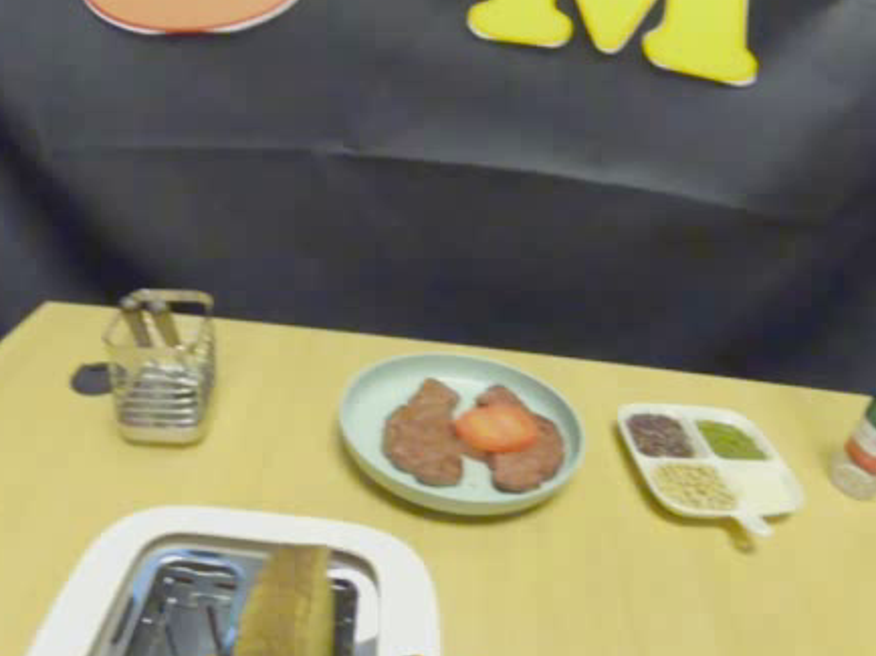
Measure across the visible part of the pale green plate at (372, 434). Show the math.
True span: about 20.1 cm
Edges: (344, 435), (584, 435)
Span in pixels = 584 - 344 = 240 px
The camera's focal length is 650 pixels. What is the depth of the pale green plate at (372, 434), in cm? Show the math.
Distance = focal length * true span / span in pixels = 650 * 20.1 / 240 = 54.4 cm
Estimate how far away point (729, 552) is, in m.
0.423
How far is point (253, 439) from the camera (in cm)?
53.0
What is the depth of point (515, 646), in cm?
35.4
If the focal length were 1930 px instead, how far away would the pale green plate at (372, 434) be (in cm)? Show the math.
Distance = focal length * true span / span in pixels = 1930 * 20.1 / 240 = 161.6 cm
